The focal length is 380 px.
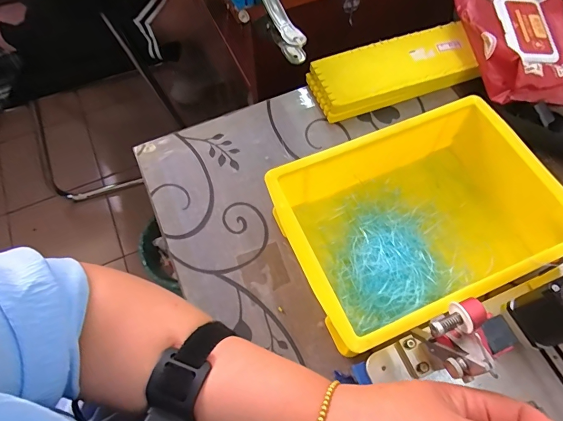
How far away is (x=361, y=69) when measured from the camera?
0.463 metres

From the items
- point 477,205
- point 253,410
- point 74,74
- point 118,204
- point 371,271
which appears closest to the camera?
point 253,410

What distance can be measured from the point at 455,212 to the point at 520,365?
6.26 inches

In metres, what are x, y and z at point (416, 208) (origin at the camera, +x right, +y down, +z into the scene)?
(0.144, -0.002, 0.405)

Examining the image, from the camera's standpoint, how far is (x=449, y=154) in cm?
44.2

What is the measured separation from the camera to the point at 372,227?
15.03 inches

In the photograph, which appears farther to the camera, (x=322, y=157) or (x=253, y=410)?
(x=322, y=157)

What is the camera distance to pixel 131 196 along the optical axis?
1.337 metres

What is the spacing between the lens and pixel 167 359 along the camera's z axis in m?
0.259

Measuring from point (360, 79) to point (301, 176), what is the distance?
16.5cm

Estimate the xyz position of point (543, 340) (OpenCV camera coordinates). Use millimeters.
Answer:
(204, 101, 290)

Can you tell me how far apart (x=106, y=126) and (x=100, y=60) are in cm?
82.1

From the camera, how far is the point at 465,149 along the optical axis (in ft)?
1.391

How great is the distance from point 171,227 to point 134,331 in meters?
0.164

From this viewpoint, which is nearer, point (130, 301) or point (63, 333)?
point (63, 333)

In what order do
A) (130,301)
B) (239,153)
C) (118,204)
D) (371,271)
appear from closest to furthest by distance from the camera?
(130,301) → (371,271) → (239,153) → (118,204)

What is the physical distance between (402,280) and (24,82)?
40.00 inches

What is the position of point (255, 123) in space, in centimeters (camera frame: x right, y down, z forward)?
(-3.3, -10.8, 47.8)

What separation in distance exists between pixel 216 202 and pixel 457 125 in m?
0.277

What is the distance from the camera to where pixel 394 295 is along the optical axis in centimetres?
34.4

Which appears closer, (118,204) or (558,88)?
(558,88)

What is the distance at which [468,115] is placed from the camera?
405 mm

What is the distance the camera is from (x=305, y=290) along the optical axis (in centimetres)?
37.9
